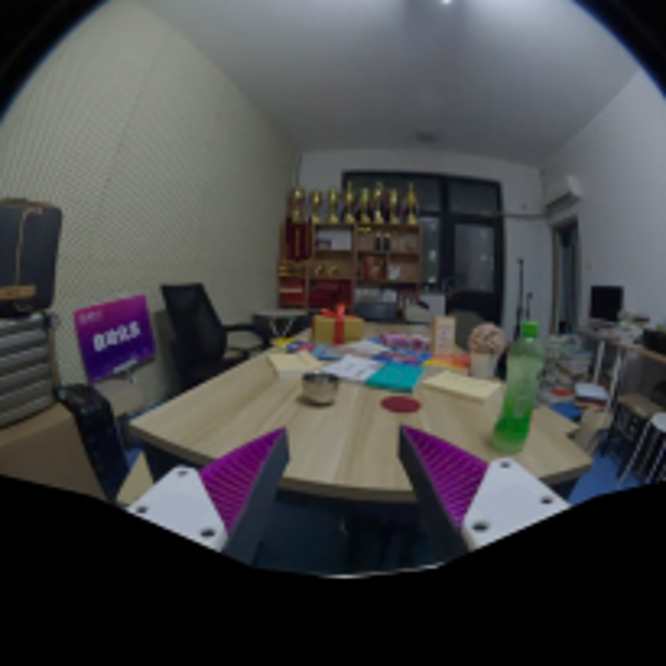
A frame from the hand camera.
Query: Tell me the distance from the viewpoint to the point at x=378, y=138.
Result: 3.1 meters.
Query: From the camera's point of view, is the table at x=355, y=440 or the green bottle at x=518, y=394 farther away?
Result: The table.
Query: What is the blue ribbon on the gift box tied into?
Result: The ribbon is red, and it's tied in a bow.
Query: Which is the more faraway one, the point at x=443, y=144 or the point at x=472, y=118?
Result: The point at x=443, y=144.
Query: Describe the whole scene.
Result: This is a cluttered office or meeting room seen through a wide fisheye lens, with two gripper fingers in the foreground. A wooden table in the middle holds papers, a metal bowl, a plastic bottle and a gift box. Behind it are shelves topped with gold trophies, and there are chairs, a sign and a monitor around the room.
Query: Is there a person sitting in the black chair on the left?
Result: No, that chair is empty.
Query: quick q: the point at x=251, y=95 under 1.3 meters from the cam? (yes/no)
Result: No.
